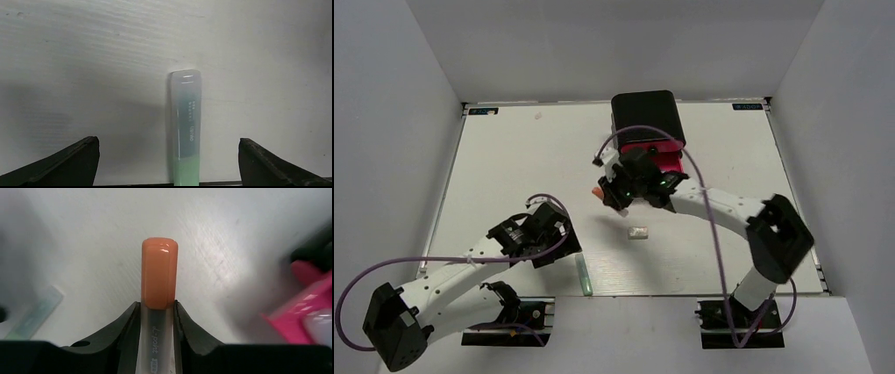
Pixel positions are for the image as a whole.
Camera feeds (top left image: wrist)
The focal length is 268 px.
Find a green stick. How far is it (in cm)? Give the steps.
Pixel: (185, 141)
Endpoints: (171, 132), (200, 132)
Span in pixels = 200 − 171 = 29 px
Physical span ≈ 2.3 cm
Distance = focal length × physical span ÷ span in pixels = 268 × 2.3 ÷ 29 = 21.3 cm
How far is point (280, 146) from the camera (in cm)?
28.2
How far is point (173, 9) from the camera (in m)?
0.175
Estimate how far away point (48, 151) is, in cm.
19.8
